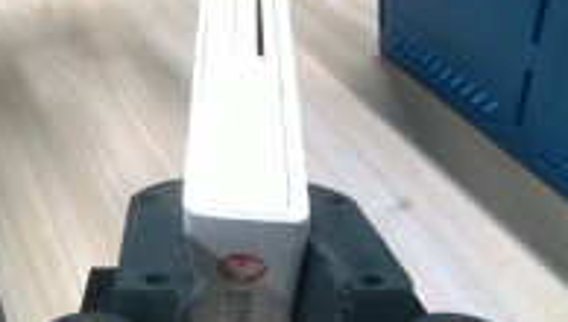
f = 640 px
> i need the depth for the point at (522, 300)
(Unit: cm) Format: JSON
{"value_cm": 21.0}
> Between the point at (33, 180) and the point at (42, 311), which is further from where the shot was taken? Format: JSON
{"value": "point at (33, 180)"}
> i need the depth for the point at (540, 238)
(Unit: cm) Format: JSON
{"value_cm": 22.6}
